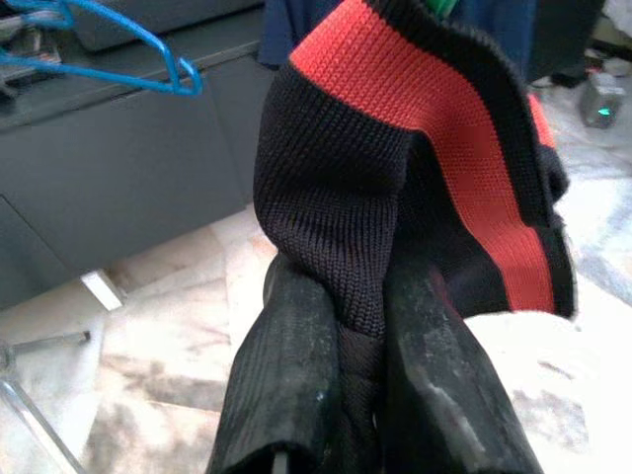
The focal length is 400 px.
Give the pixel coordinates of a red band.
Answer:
(456, 130)

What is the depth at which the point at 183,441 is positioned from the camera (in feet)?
2.50

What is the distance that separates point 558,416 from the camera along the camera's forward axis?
74.9 cm

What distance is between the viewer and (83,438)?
776 mm

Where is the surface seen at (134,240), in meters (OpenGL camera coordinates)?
(-0.386, -0.010, -0.799)

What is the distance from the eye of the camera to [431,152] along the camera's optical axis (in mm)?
77

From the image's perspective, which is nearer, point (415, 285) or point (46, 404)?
point (415, 285)

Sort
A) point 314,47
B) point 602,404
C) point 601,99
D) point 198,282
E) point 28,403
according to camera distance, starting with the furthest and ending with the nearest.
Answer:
point 601,99 > point 198,282 > point 602,404 > point 28,403 > point 314,47

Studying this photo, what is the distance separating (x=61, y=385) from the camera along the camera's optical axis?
0.85 metres

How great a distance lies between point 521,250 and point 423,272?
0.03m

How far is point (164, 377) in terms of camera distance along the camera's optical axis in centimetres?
85.3

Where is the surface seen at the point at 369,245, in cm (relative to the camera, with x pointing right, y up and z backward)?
(0.8, -0.2, -7.3)

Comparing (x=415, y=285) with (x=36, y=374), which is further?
(x=36, y=374)

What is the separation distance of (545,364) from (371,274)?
907mm

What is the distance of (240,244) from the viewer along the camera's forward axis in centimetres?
110.8

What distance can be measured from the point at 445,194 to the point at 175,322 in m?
0.97

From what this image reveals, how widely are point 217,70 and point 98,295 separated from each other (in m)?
0.63

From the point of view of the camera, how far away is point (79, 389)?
33.35 inches
